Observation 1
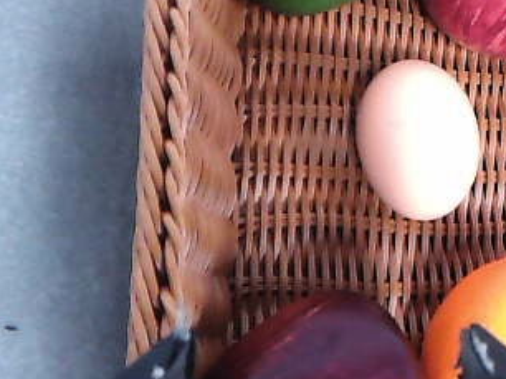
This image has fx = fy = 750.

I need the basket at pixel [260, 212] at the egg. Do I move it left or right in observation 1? right
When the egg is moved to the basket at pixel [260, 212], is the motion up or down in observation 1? down
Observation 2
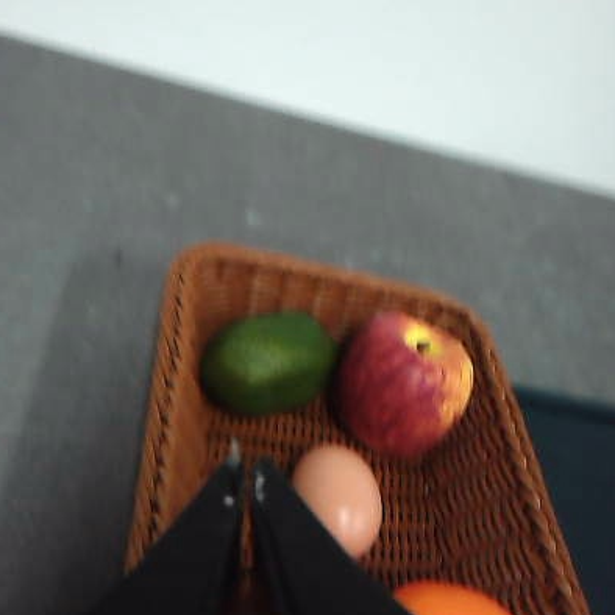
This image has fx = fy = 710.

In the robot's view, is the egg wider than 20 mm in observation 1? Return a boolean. true
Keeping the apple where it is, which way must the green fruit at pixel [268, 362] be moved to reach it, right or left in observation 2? right
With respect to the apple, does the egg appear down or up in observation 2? down
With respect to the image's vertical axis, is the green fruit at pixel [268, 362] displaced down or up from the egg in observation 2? up
